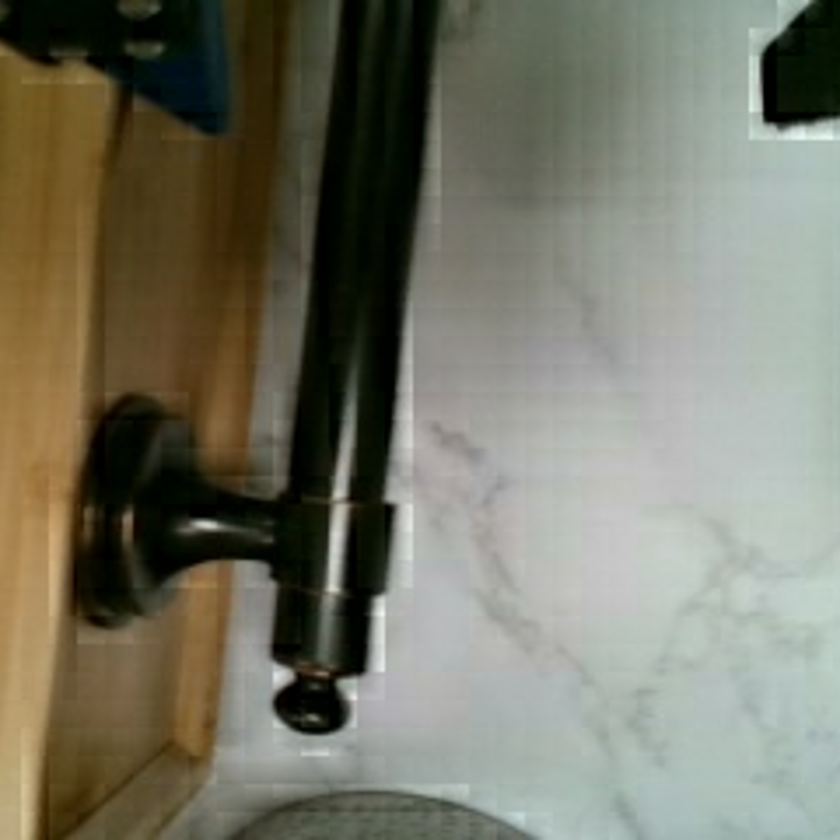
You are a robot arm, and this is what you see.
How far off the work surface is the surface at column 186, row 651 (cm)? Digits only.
2.4
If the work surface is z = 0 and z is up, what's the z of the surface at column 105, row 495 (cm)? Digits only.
10.8
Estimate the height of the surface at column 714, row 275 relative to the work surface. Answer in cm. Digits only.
0.0
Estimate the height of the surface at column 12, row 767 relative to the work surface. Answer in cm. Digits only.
13.1
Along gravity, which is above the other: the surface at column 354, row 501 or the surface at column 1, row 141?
surface at column 1, row 141
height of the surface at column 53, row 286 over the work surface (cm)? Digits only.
13.2
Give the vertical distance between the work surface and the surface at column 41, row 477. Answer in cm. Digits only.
13.2
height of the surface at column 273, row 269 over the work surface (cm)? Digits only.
0.0
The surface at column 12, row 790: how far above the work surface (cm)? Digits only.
13.1
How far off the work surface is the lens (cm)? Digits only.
30.5
